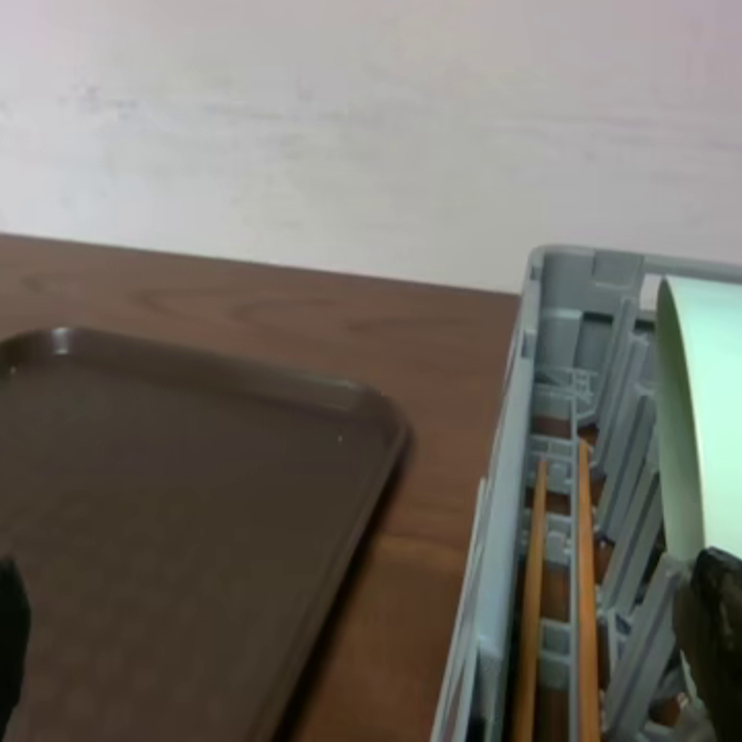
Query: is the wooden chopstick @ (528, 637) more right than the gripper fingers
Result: yep
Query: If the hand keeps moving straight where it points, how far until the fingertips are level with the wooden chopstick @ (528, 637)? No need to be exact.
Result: around 13 centimetres
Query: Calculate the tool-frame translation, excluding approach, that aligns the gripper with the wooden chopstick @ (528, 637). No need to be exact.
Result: right: 7 centimetres, down: 14 centimetres
